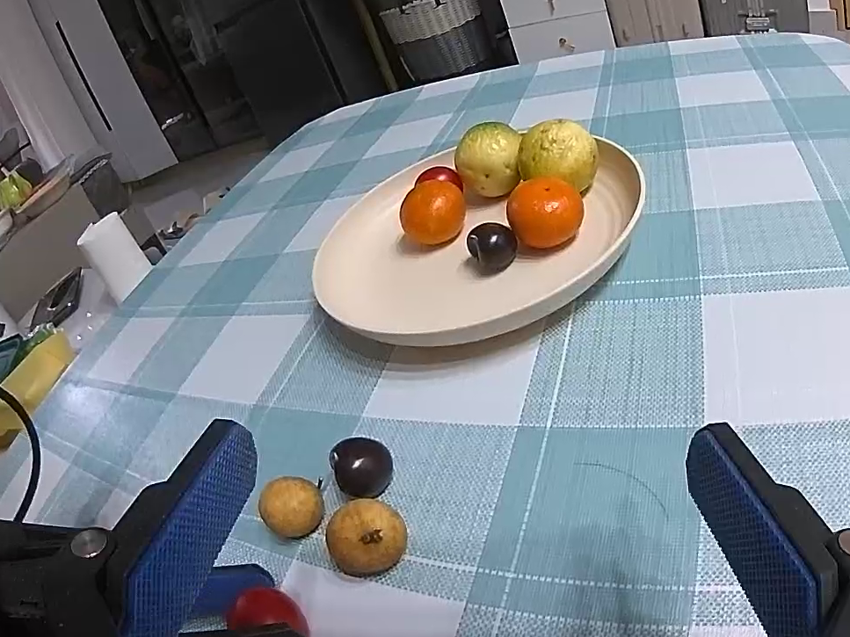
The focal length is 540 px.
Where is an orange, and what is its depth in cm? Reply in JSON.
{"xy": [546, 207], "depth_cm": 27.4}
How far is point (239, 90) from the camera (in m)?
2.269
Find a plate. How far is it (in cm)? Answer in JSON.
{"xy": [395, 290], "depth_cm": 30.9}
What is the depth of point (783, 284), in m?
0.221
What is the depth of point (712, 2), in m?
1.363
